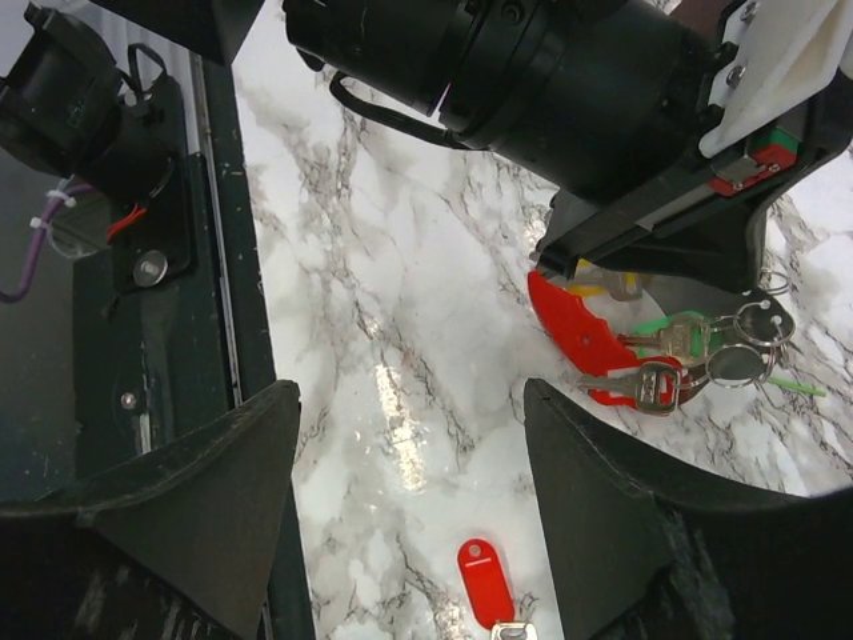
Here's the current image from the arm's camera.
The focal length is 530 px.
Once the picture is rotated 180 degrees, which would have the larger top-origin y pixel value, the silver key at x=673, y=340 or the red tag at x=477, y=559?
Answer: The silver key
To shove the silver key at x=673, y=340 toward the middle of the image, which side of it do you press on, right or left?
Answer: Right
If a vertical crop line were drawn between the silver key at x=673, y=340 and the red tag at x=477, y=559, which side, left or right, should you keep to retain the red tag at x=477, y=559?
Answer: Left
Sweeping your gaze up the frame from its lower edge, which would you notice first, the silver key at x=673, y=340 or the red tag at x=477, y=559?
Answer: The red tag
